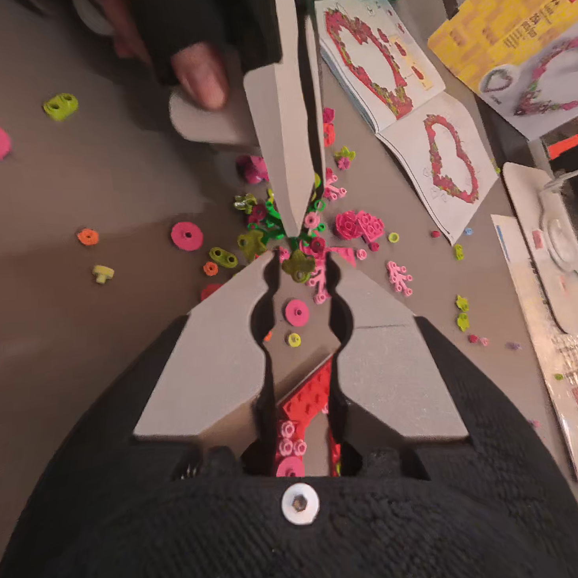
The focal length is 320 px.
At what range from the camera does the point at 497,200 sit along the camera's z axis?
0.365 m

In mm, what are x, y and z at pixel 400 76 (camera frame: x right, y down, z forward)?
(116, -219, 318)

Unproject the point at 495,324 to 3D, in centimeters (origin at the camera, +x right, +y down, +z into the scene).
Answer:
(20.0, 3.3, 29.8)

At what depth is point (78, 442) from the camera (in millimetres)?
66

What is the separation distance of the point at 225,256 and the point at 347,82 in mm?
202

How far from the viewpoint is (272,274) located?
4.88 inches

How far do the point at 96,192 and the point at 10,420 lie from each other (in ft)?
0.325

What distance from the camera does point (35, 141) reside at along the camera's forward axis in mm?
147

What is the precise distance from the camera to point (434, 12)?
40.6cm

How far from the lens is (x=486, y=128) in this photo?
0.402 m

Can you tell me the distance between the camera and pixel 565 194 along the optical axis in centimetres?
134.5

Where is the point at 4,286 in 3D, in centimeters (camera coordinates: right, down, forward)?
(-11.0, -0.1, 13.0)

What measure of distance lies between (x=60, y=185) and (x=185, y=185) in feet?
0.182

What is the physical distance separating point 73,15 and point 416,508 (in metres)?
0.252

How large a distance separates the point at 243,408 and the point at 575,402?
421mm

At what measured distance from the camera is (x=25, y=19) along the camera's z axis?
15.7 cm

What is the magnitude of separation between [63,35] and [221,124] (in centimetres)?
10.9

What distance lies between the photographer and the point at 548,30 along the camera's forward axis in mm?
330
